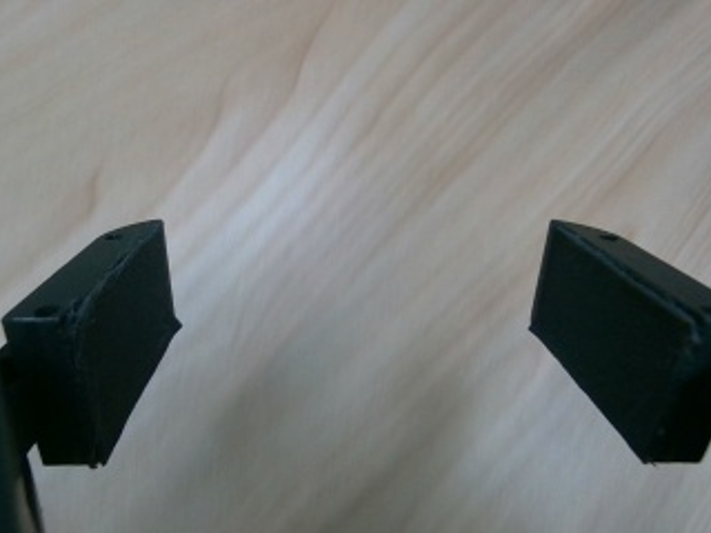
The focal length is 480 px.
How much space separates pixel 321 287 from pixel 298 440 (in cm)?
4.2

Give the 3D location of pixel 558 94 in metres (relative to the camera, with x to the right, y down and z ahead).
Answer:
(0.072, -0.061, 0.175)

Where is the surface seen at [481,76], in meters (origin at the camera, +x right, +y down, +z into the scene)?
(0.045, -0.069, 0.177)

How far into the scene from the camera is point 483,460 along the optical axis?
12.1cm

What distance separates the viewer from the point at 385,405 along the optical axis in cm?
12.5

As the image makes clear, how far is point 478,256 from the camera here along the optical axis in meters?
0.146

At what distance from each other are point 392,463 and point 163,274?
0.235 ft

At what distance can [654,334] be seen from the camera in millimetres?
68

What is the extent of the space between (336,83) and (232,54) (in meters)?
0.041

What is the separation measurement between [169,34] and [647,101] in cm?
17.6

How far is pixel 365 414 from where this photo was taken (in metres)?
0.124

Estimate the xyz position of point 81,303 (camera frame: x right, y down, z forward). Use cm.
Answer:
(-3.9, 0.5, 6.6)

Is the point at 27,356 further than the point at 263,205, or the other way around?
the point at 263,205

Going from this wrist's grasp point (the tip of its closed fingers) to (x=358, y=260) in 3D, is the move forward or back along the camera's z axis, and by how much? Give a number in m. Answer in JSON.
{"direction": "forward", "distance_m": 0.035}

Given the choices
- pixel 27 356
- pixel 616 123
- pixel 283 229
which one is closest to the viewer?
pixel 27 356

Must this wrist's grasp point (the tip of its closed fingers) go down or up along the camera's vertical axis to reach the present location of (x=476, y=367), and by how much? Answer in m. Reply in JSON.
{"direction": "down", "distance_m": 0.032}

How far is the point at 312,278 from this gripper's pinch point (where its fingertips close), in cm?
3.4

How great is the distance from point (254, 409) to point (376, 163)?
0.279 feet

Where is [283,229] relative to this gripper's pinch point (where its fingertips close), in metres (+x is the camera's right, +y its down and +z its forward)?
(-0.020, -0.006, 0.037)

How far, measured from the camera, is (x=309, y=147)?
0.158 metres

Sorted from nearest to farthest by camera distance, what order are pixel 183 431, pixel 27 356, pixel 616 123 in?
pixel 27 356 < pixel 183 431 < pixel 616 123

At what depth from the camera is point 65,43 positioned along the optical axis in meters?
0.172

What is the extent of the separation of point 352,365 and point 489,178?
7.6 cm

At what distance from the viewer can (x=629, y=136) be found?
16.9cm

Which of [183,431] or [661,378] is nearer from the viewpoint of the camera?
[661,378]

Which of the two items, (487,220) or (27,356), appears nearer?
(27,356)

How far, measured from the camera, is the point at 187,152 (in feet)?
0.505
